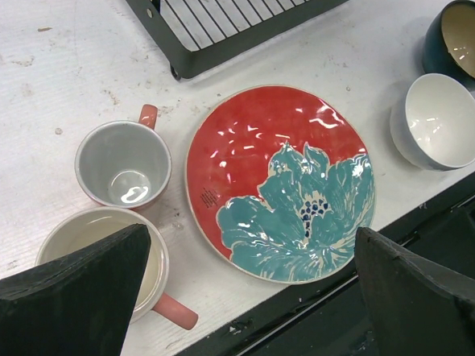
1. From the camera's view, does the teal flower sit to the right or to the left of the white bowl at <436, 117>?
Left
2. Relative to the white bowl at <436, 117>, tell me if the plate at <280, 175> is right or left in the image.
Left
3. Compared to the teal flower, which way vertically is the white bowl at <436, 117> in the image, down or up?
Up
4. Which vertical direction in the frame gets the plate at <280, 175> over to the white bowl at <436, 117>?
Up
